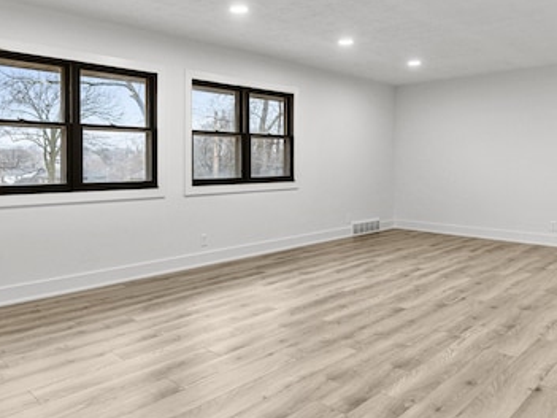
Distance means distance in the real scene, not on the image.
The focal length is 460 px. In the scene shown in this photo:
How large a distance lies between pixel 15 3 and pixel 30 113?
0.95m

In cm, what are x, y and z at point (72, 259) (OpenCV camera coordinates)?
(-194, 46, 435)

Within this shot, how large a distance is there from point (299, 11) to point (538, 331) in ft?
10.7

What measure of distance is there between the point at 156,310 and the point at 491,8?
13.0 ft

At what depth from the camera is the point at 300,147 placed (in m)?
6.64

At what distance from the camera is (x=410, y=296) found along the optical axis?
14.1ft

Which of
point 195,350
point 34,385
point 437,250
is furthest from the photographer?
point 437,250

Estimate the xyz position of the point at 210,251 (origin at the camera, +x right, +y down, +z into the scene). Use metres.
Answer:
(-0.81, 0.49, 5.52)

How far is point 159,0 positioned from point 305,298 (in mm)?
2899

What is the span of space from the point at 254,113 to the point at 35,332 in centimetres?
383

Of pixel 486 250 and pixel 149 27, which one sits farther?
pixel 486 250

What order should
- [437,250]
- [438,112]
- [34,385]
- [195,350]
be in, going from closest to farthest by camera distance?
1. [34,385]
2. [195,350]
3. [437,250]
4. [438,112]

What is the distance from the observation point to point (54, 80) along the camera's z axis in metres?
4.22

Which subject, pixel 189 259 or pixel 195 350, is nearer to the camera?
pixel 195 350

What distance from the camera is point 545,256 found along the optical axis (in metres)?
6.06

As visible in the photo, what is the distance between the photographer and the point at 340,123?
731cm

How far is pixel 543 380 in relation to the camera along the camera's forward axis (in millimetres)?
2699

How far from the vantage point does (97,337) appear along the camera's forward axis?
326 centimetres

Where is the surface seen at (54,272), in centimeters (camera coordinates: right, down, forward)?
(-204, 56, 424)

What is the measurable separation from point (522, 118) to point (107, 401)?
6867 millimetres

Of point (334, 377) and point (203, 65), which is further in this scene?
point (203, 65)

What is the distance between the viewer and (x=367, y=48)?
562 centimetres

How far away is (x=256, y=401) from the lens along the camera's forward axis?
244cm
